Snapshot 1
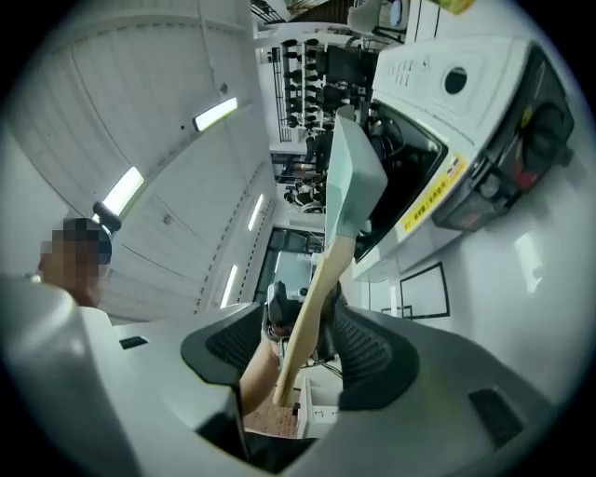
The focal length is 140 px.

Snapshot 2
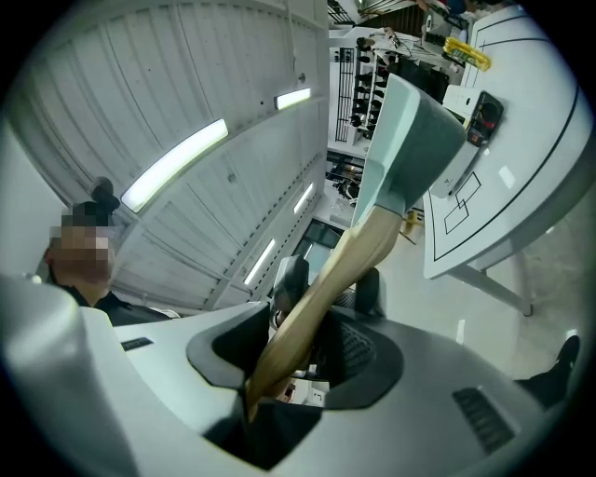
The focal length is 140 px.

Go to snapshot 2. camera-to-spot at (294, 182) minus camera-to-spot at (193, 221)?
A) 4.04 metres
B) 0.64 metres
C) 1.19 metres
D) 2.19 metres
D
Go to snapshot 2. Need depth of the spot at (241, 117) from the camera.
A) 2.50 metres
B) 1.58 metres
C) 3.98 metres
B
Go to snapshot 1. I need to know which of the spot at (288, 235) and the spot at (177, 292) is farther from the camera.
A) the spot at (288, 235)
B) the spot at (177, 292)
A
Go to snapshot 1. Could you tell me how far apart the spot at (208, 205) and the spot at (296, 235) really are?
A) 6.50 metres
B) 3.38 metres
B
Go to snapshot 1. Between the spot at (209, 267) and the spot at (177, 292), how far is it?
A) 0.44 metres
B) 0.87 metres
B
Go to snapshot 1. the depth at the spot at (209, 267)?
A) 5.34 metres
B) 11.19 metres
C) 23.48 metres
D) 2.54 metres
D
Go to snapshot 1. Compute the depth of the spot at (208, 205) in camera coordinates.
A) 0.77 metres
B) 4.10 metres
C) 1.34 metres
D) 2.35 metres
D
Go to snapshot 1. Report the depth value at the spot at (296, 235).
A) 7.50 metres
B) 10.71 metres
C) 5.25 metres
C
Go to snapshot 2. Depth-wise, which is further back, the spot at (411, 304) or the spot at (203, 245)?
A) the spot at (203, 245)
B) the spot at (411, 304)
A
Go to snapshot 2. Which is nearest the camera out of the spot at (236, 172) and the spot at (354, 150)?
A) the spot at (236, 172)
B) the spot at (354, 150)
A
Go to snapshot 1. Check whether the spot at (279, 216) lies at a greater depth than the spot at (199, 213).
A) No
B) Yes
B
